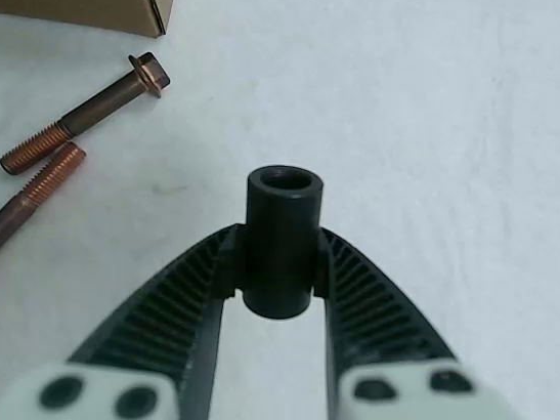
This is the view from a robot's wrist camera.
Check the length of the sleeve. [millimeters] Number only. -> 43
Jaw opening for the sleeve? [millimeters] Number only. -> 19
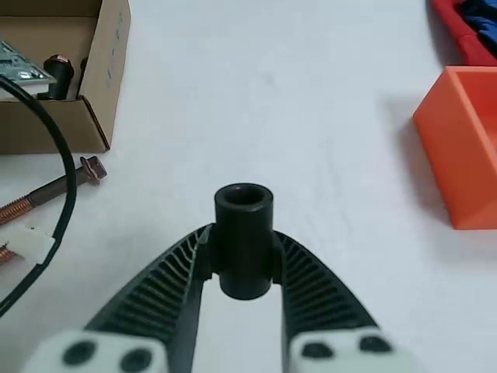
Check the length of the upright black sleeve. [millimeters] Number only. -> 44
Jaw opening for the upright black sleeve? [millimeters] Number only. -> 22
